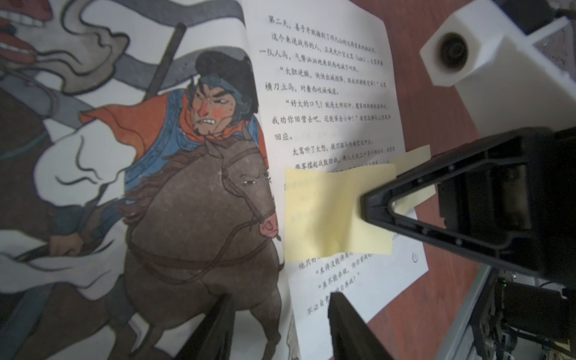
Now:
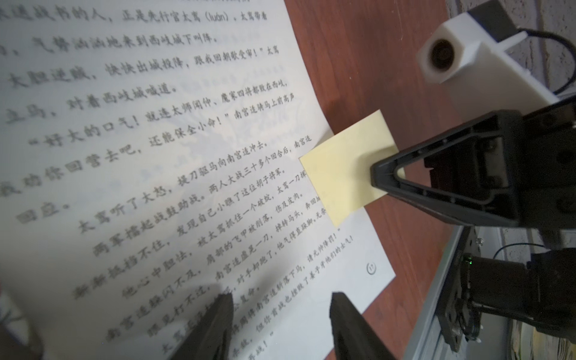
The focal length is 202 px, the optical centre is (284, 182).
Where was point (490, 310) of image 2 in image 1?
[525, 336]
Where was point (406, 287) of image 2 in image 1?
[447, 285]
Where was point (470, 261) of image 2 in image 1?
[504, 284]
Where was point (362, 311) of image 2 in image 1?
[414, 286]
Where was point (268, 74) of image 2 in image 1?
[372, 87]
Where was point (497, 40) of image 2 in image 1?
moved
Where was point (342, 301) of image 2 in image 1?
on the gripper
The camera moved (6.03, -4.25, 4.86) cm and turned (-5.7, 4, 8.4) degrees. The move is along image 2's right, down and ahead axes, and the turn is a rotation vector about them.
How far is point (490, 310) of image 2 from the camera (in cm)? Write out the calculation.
Same point in image 1: (525, 336)
Lens distortion: small, but non-square pixels can throw off triangulation
Depth ≈ 28.4 cm
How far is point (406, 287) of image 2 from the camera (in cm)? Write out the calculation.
Same point in image 1: (447, 285)
Lens distortion: small, but non-square pixels can throw off triangulation
Depth ≈ 21.2 cm
